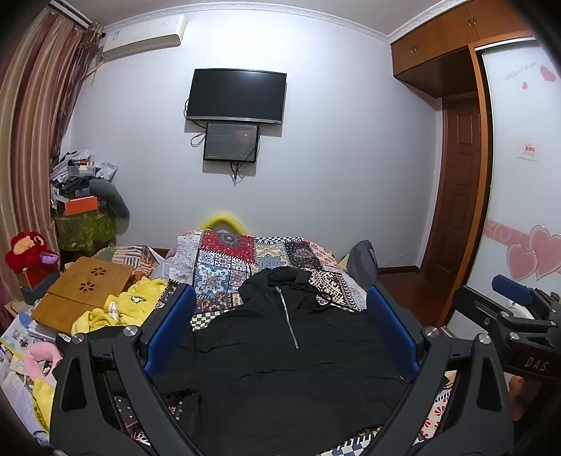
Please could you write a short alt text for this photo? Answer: A robot gripper's view of a cluttered bedroom with dark clothing spread over a patterned bed and screens mounted on a white wall.
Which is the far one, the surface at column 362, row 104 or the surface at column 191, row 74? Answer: surface at column 362, row 104
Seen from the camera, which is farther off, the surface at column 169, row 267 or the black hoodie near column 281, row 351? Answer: surface at column 169, row 267
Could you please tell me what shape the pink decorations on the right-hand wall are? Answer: Heart-shaped
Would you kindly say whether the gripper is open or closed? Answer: It is open.
